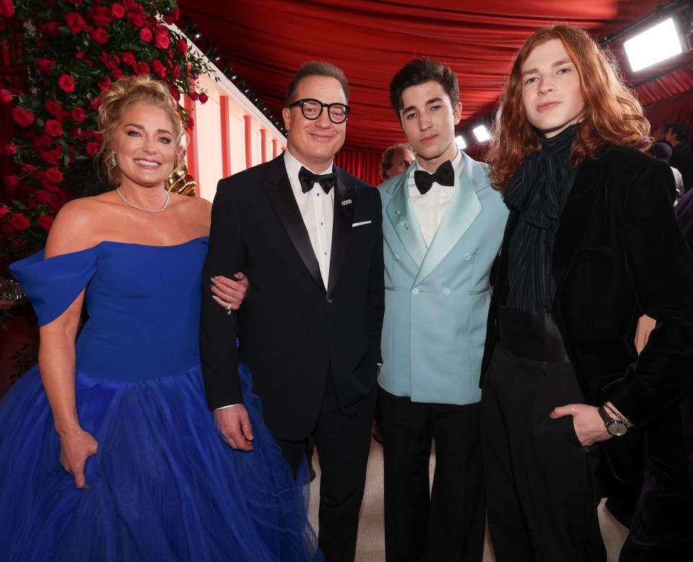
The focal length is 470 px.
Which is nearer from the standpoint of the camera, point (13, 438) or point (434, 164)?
point (13, 438)

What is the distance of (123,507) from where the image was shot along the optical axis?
4.15 feet

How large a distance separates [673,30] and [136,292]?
5.05m

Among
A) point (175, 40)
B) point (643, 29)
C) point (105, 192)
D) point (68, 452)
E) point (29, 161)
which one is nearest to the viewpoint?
point (68, 452)

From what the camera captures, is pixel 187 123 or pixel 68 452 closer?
pixel 68 452

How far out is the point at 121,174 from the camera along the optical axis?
1.63 m

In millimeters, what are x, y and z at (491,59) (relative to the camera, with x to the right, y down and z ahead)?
(1624, -2483, 5242)

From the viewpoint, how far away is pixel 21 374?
2365 mm

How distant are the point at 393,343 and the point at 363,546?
3.76ft

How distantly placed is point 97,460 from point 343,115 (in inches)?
53.9

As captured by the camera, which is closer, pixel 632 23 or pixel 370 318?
pixel 370 318

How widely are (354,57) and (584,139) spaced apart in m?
4.55

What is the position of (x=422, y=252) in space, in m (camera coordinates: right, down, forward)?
(0.29, -0.11, 1.79)

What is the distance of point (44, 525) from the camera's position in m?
1.26

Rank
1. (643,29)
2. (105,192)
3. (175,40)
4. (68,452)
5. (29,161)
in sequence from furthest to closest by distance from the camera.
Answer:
1. (643,29)
2. (175,40)
3. (29,161)
4. (105,192)
5. (68,452)

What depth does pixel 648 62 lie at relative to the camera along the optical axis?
467cm

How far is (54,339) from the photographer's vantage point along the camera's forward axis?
1.39 meters

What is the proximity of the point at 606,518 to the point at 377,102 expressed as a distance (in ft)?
22.1

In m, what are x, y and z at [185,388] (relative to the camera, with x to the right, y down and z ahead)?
(-0.54, 0.36, 1.55)

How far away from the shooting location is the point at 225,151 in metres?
6.33

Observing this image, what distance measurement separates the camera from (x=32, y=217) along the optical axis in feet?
6.87

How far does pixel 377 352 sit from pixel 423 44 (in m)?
4.10

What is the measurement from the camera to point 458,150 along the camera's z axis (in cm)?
197
